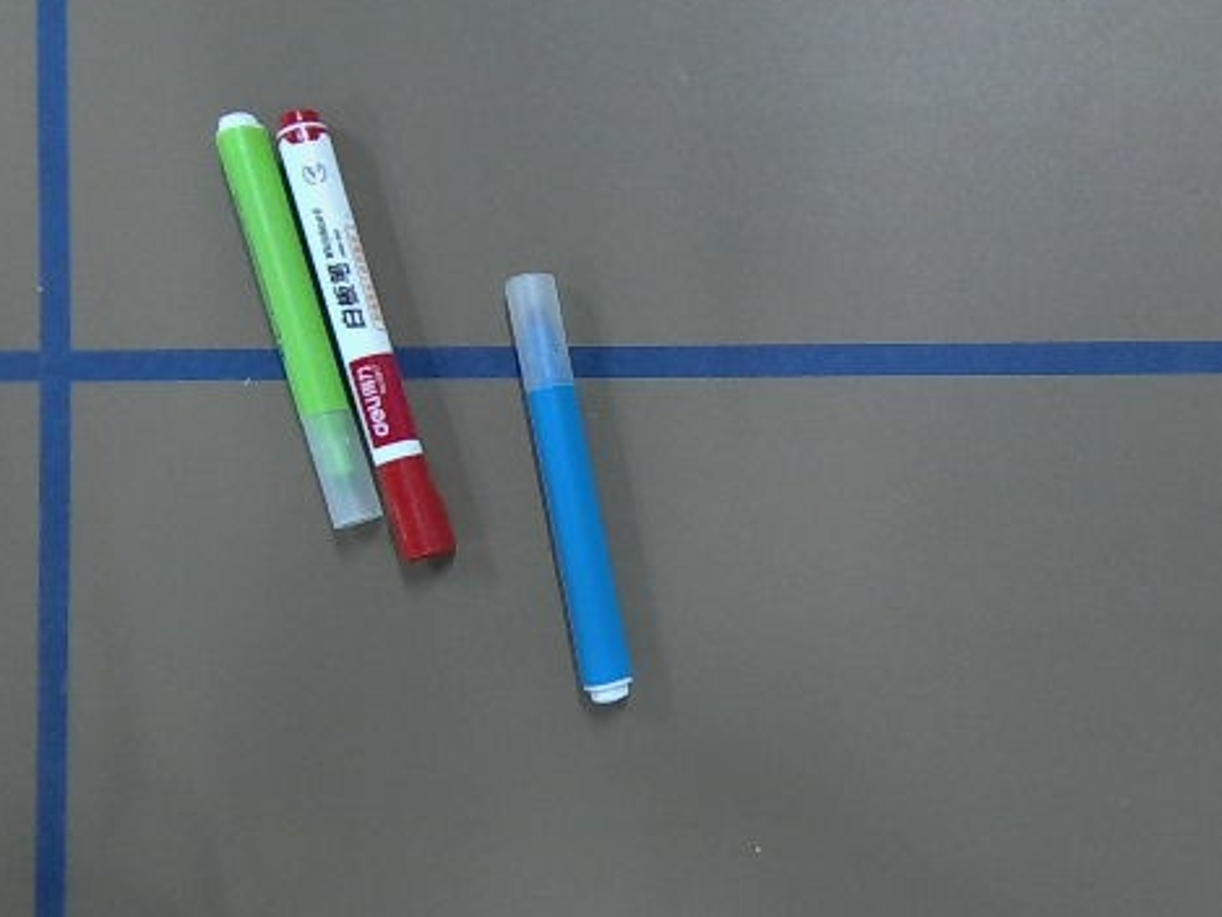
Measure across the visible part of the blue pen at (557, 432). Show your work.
Real span ≈ 13.4 cm
Endpoints: (526, 274), (612, 703)
Span in the image = √((612 - 526)² + (703 - 274)²) = 438 px
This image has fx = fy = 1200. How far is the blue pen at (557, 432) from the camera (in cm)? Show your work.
Depth = focal length × real span / span in the image = 1200 × 13.4 / 438 = 36.7 cm
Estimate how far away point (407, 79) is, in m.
0.383
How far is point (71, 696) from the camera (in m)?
0.385
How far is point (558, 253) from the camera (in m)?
0.381
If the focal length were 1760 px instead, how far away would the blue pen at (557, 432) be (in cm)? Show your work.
Depth = focal length × real span / span in the image = 1760 × 13.4 / 438 = 53.8 cm
